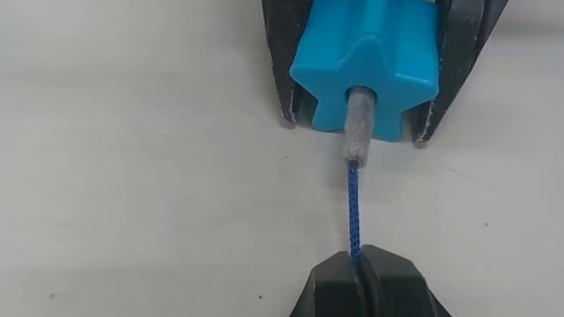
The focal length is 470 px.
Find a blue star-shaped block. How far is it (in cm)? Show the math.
Location: (369, 36)
Endpoints: (302, 35), (437, 56)
Size in pixels = sqrt((437 - 302)**2 + (56 - 35)**2) = 137 px
Actual size ~ 3.0 cm
Distance = focal length * actual size / size in pixels = 470 * 3.0 / 137 = 10.3 cm
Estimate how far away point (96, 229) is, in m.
0.106
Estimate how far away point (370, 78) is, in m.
0.102
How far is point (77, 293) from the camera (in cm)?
9.9
